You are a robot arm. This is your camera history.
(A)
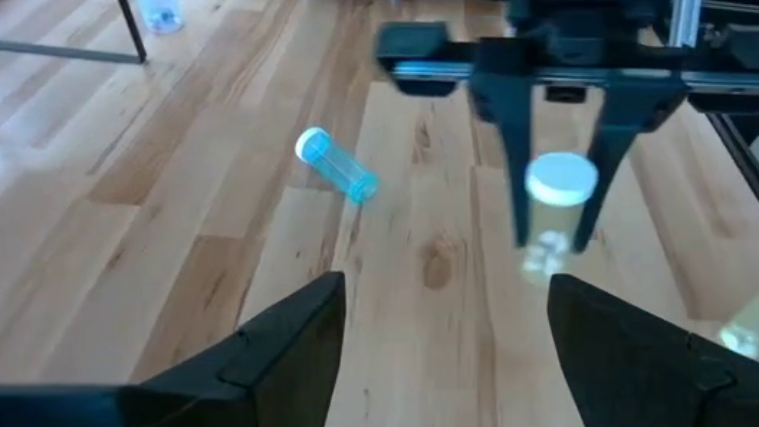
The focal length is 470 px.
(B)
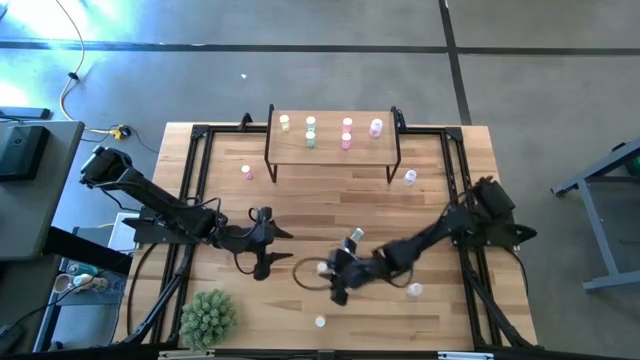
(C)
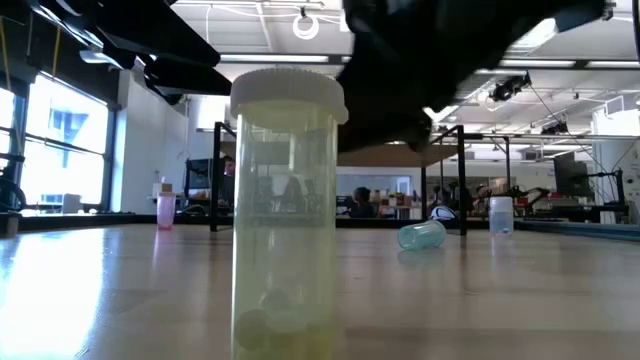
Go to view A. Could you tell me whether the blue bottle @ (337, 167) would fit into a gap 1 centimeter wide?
no
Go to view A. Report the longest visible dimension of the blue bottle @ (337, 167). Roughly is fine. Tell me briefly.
I'd say 7 centimeters.
